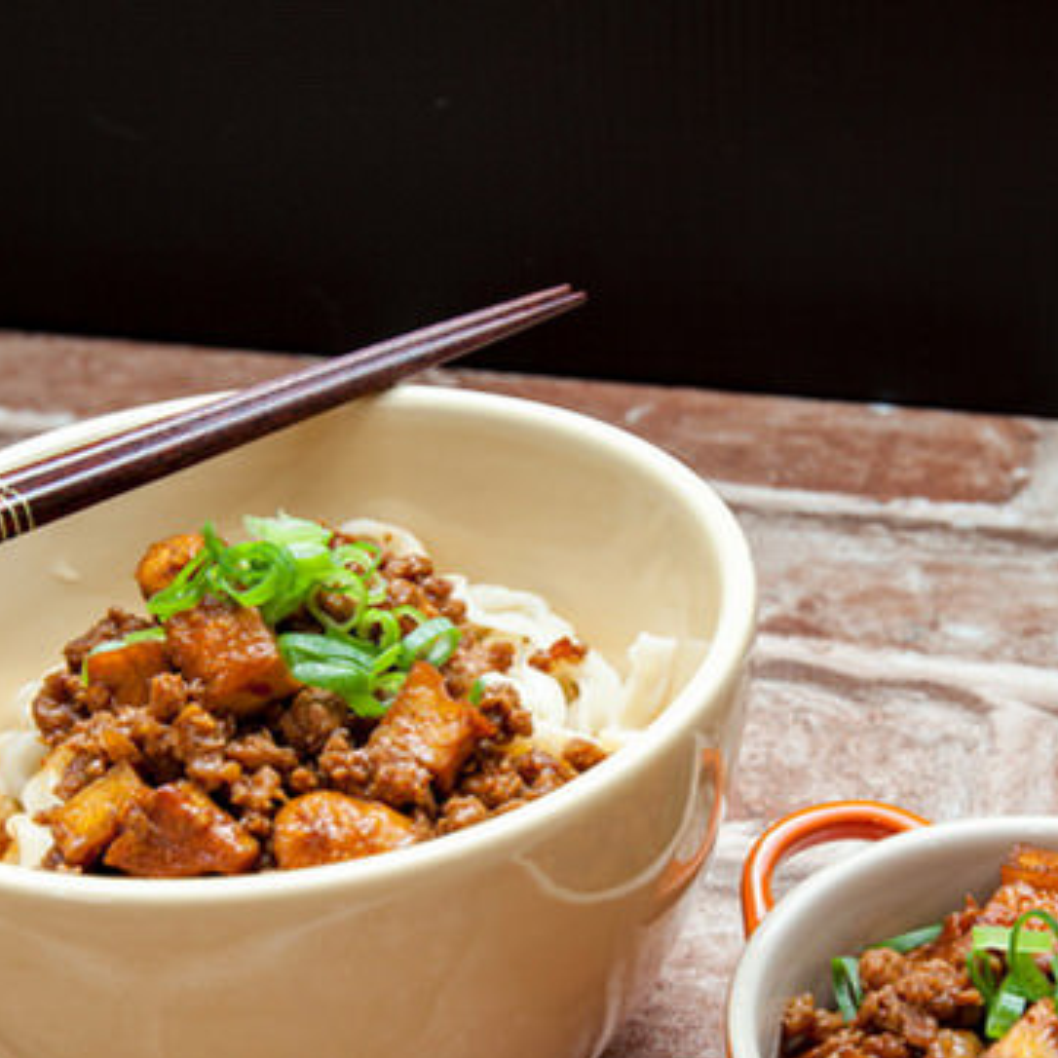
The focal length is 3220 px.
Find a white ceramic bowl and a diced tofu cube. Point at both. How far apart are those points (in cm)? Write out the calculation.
White ceramic bowl: at (331, 948), depth ≈ 45.7 cm
Diced tofu cube: at (179, 837), depth ≈ 48.2 cm
Gap across the image ≈ 2.9 cm
Depth gap = 48.2 − 45.7 = 2.5 cm
Distance = √(gap across the image² + depth gap²) = √(2.9² + 2.5²) = 3.8 cm
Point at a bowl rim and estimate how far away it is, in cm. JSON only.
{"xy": [328, 875], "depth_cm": 45.1}
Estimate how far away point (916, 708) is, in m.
0.666
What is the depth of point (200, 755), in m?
0.504
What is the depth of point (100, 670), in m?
0.524
